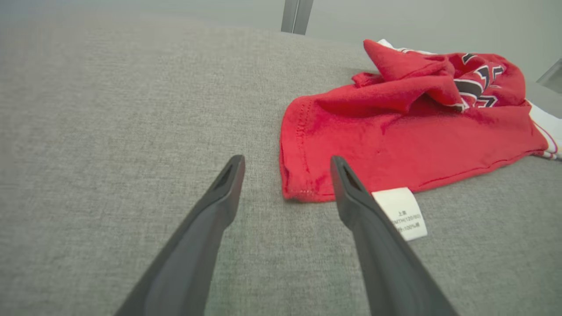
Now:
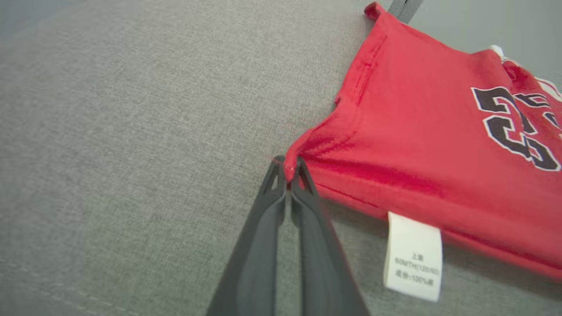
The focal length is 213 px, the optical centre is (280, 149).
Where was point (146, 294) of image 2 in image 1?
out of view
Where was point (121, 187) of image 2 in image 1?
out of view
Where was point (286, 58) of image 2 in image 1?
[54, 166]
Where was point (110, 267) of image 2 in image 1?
out of view
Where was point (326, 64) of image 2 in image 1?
[122, 153]
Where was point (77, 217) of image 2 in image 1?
out of view
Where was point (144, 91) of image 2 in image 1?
out of view
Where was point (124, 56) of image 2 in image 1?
out of view
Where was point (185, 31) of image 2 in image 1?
out of view
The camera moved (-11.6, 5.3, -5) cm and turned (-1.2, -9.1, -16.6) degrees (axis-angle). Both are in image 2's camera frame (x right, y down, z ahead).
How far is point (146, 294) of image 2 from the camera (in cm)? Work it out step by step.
In image 1: out of view, so can't triangulate
Estimated depth ≈ 8.7 cm
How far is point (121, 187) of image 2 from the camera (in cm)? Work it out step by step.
In image 1: out of view, so can't triangulate
Estimated depth ≈ 10.6 cm
